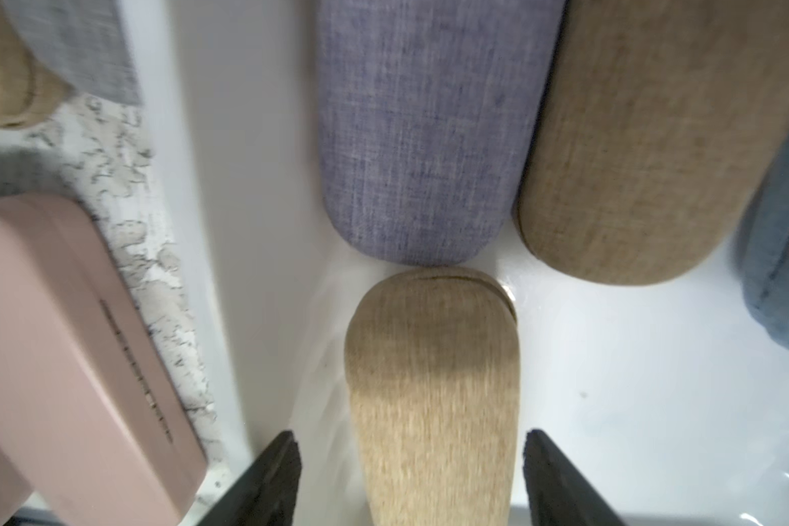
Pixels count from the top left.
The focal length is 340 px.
**which way does the light tan case @ 431,414 need to move to get to the brown-tan case @ 674,126? left or right?**
right

**With a reach of 8 inches from the fingertips, would the gripper be able to touch the lavender case @ 427,115 without moving the arm? Yes or no?**
Yes

**can you tell me if the light tan case @ 431,414 is down or up from the brown-tan case @ 674,126 in the picture?**
down

